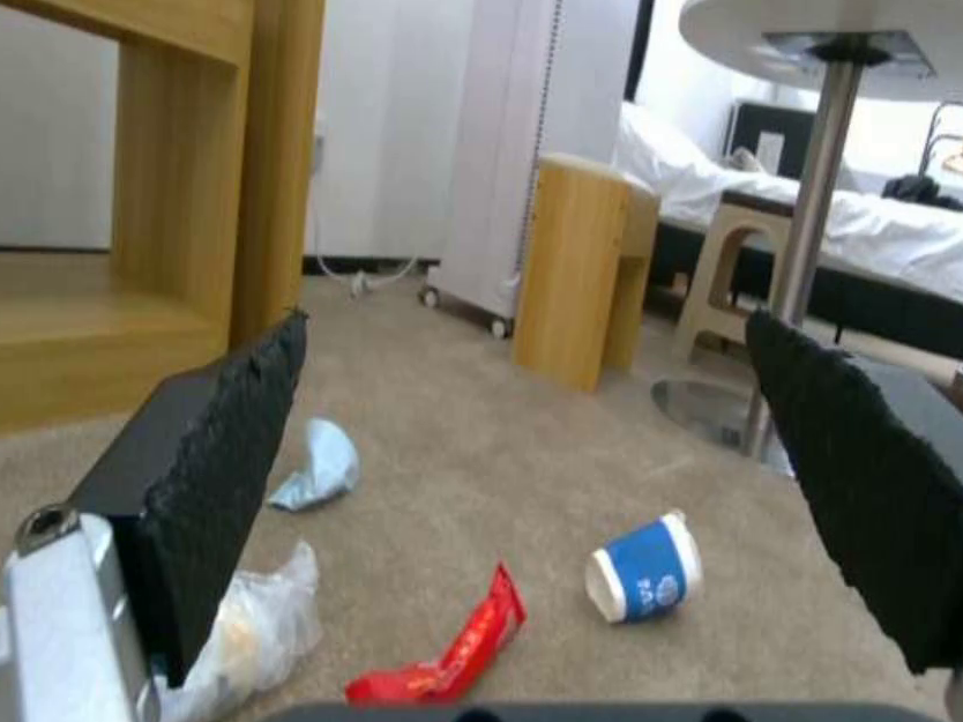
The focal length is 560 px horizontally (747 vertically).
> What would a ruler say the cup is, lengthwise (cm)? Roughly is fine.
13
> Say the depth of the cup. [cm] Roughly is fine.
65
